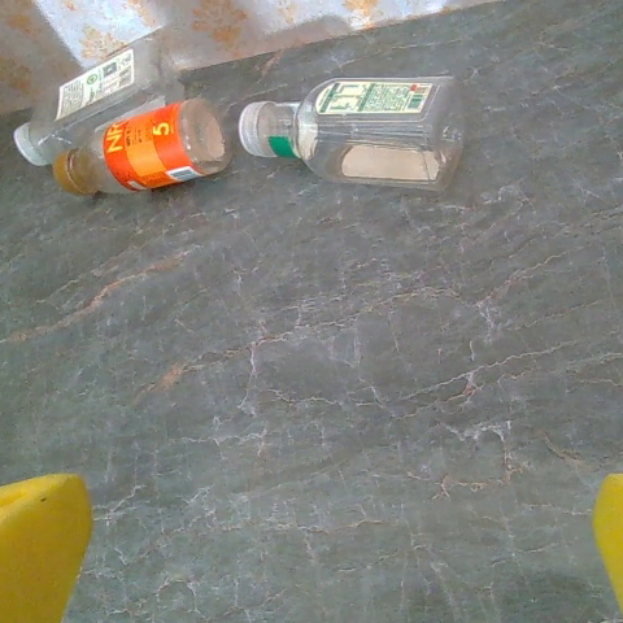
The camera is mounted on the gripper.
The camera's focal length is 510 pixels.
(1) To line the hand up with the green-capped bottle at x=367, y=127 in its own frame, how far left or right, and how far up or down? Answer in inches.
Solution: Right: 0.7 in; up: 1.4 in
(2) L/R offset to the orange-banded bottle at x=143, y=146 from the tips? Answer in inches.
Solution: Left: 6.0 in
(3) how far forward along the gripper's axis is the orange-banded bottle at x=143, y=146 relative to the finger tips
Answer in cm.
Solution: 33.6 cm
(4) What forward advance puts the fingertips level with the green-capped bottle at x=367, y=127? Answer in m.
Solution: 0.266 m
